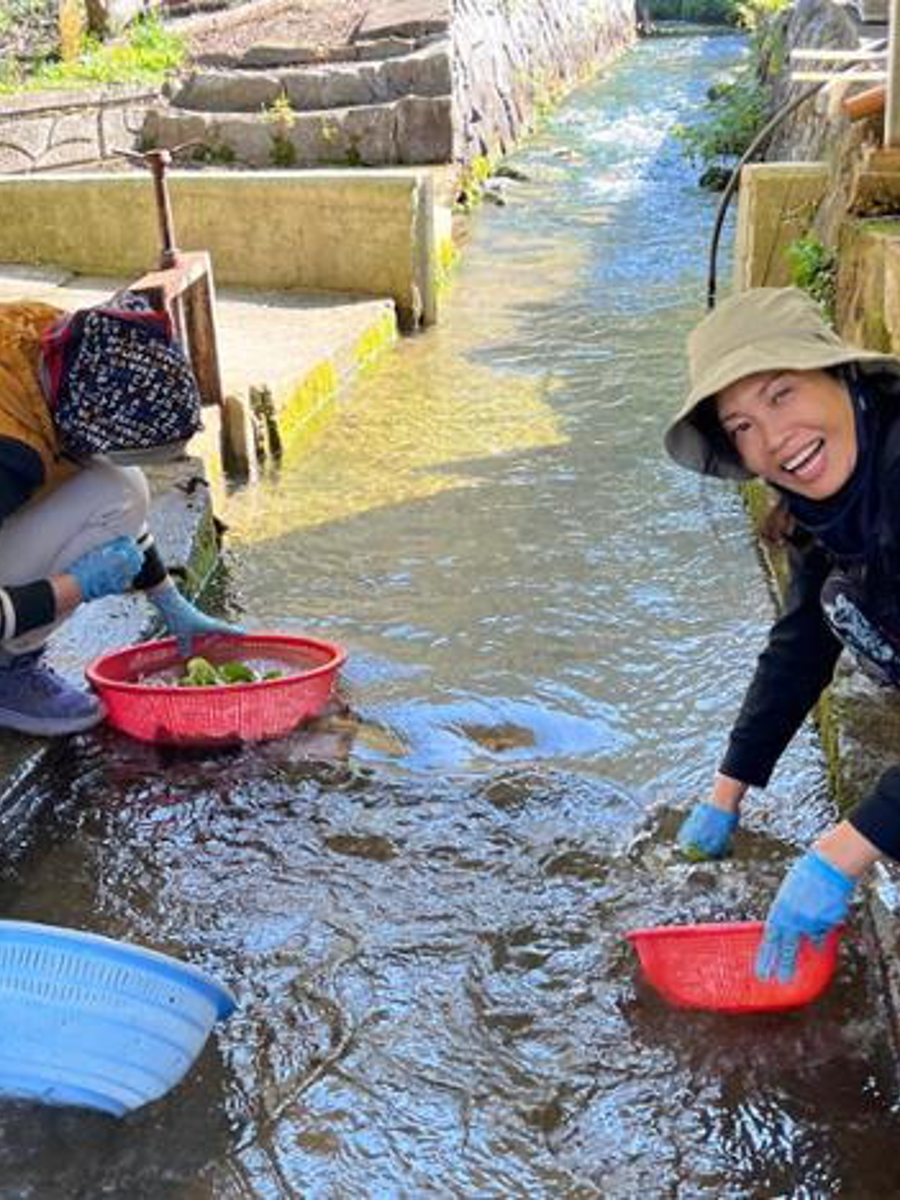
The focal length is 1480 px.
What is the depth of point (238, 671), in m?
3.92
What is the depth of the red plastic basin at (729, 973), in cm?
265.8
